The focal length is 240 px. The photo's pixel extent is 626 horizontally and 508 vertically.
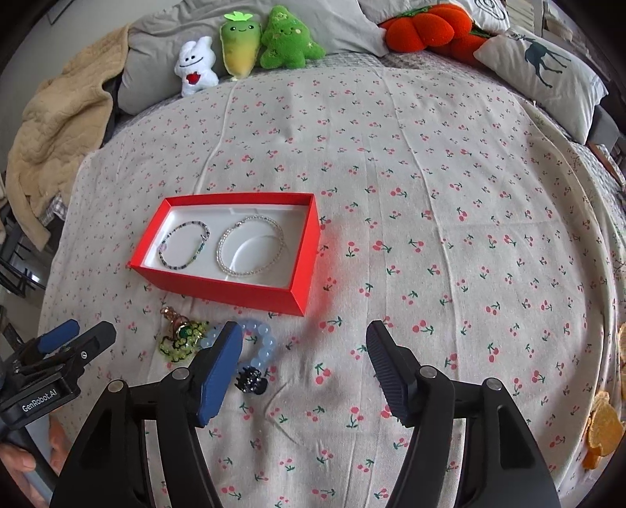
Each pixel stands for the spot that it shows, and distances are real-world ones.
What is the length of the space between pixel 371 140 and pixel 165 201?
0.287 metres

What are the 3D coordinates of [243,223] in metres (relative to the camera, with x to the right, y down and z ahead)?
(-0.061, -0.041, 0.228)

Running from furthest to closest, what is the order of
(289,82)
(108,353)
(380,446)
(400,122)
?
(289,82)
(400,122)
(108,353)
(380,446)

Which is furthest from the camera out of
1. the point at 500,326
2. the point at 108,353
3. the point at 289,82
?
the point at 289,82

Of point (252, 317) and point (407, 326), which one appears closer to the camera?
point (407, 326)

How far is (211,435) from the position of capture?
16.2 cm

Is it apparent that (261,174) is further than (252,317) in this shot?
Yes

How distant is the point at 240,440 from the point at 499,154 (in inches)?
18.99

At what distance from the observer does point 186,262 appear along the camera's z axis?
0.218m

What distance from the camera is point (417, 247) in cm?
21.9

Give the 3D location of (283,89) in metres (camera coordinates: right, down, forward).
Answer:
(-0.043, -0.321, 0.353)

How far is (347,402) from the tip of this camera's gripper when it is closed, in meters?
0.084

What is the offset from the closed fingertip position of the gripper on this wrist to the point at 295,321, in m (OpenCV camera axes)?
(-0.011, 0.014, 0.082)

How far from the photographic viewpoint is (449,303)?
18.8cm

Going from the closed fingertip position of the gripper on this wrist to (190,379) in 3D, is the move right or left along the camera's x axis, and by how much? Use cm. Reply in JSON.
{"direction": "left", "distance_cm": 4.2}

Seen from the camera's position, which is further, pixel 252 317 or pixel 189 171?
pixel 189 171

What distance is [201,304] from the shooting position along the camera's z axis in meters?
0.234

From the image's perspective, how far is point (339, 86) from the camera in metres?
0.340

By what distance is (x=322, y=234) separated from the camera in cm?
25.0

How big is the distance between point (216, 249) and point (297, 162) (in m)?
0.154

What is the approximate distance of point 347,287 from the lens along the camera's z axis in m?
0.210

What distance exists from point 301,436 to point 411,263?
17.9cm

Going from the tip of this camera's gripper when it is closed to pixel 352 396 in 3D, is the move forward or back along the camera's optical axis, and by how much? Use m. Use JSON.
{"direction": "forward", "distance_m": 0.038}

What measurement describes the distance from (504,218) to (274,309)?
278 millimetres

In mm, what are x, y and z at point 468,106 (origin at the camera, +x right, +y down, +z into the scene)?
(286, -281, 285)

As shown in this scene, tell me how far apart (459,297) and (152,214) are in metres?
0.408

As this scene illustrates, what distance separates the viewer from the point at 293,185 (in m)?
0.282
